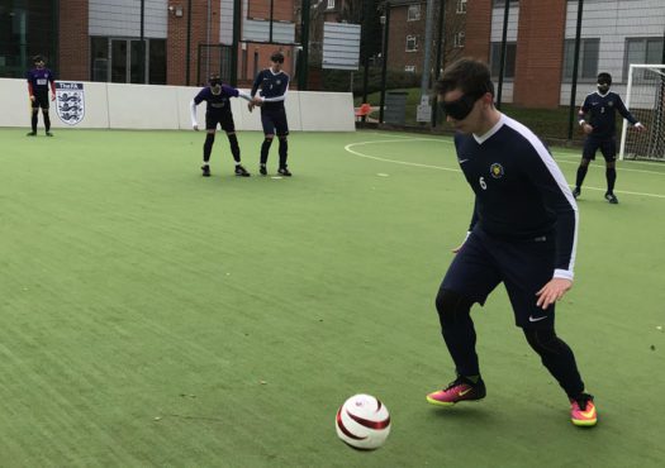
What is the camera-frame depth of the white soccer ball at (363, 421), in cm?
357.0
